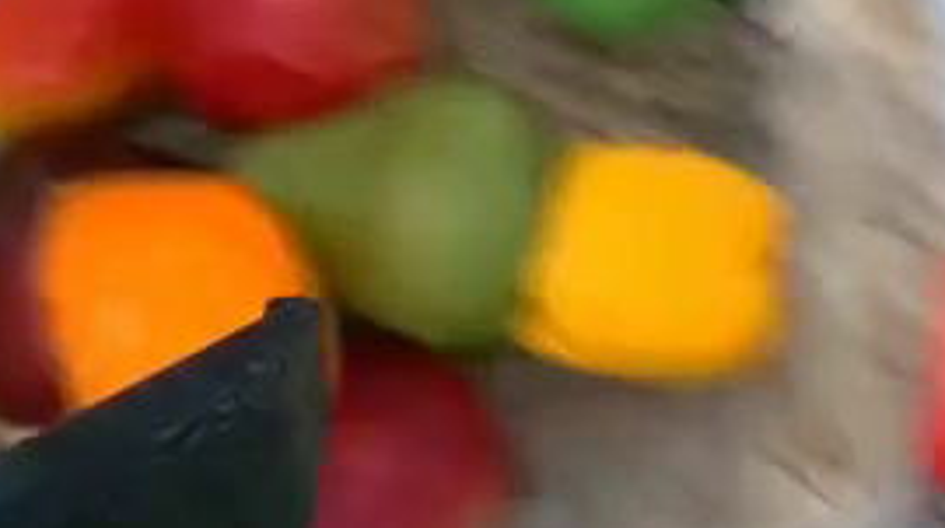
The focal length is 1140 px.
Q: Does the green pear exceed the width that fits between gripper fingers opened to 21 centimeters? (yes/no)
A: no
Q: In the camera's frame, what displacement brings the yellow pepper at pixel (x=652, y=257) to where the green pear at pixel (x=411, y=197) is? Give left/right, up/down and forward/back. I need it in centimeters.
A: left: 6.5 centimeters / up: 1.7 centimeters / back: 1.0 centimeters
